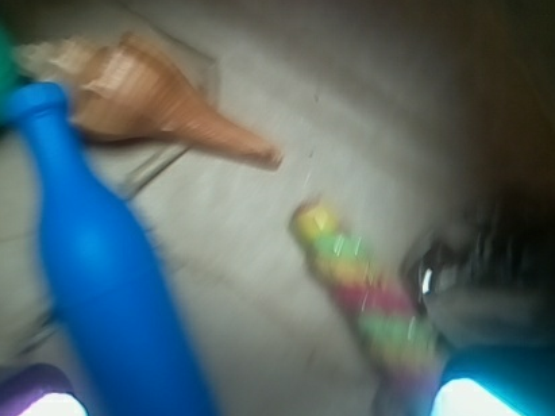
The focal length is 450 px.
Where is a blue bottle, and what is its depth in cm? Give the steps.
Position in the image: (110, 311)
Edges: (52, 299), (156, 257)
Size in pixels = √((156 - 52)² + (299 - 257)²) = 112 px
Real size ≈ 3.0 cm
Distance = focal length · real size / size in pixels = 450 · 3.0 / 112 = 12.1 cm
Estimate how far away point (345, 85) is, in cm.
15.2
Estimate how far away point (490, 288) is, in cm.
14.6
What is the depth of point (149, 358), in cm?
12.0
